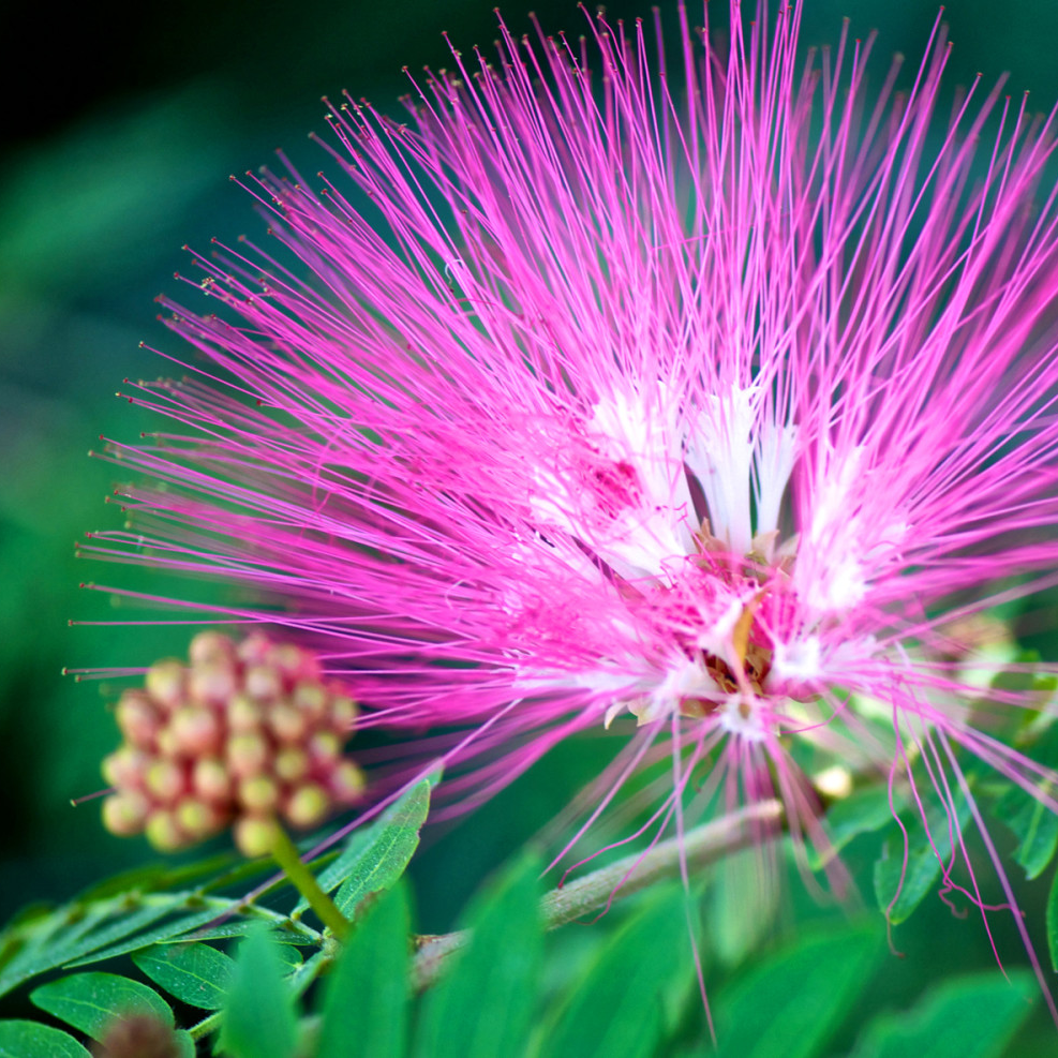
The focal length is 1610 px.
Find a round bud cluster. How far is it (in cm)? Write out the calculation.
Position in the image: (232, 745)
Endpoints: (112, 783), (355, 711)
Size in pixels = √((355 − 112)² + (783 − 711)²) = 253 px
True size ≈ 1.3 cm
Distance from the camera = focal length × true size / size in pixels = 1610 × 1.3 / 253 = 8.3 cm
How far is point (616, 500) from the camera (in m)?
0.10
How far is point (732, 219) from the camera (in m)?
0.10
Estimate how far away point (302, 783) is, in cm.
8.3
